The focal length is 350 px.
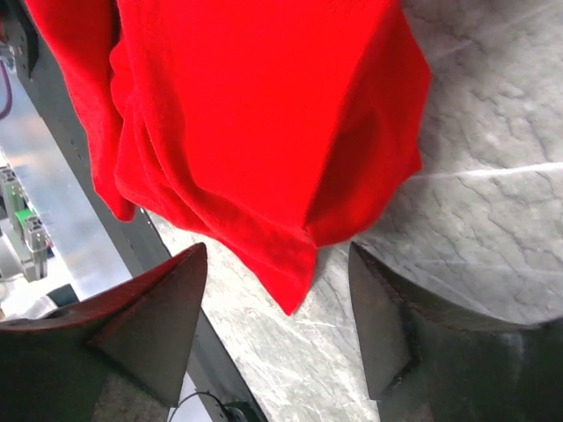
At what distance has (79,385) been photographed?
0.062 metres

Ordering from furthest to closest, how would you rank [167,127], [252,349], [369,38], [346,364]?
[252,349]
[346,364]
[167,127]
[369,38]

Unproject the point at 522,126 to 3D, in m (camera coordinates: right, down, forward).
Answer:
(0.069, -0.024, 0.100)

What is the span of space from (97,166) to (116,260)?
0.246m

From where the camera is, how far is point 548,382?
3.9 cm

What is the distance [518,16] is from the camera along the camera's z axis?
0.303 ft

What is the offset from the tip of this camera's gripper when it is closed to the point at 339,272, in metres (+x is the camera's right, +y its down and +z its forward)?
(0.031, 0.013, 0.024)

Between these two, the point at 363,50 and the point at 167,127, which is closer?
the point at 363,50

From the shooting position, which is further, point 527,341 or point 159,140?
point 159,140

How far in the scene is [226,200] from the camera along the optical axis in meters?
0.148

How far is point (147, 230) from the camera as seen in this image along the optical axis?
0.324m

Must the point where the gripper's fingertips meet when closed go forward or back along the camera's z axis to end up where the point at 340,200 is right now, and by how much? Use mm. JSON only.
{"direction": "back", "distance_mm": 40}

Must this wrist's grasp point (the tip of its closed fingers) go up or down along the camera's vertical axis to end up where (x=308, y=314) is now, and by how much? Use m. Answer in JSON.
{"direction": "down", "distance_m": 0.043}

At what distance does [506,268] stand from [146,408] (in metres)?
0.119

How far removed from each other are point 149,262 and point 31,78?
262 millimetres

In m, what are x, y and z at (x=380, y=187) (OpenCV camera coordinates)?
(0.030, -0.007, 0.112)

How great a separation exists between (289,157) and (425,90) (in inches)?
1.88

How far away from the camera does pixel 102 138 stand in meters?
0.197

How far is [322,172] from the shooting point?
9.5 cm

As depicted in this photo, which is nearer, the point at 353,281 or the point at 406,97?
the point at 406,97

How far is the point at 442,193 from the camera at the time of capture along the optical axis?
4.87 inches

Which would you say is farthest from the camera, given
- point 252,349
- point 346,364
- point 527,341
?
point 252,349

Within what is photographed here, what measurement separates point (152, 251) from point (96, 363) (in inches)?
11.16

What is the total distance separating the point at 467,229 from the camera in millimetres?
122

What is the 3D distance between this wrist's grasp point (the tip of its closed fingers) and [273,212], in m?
0.036

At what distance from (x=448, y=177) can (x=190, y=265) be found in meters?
0.096

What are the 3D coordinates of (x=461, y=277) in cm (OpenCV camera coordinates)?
(6.5, 2.6, 13.0)
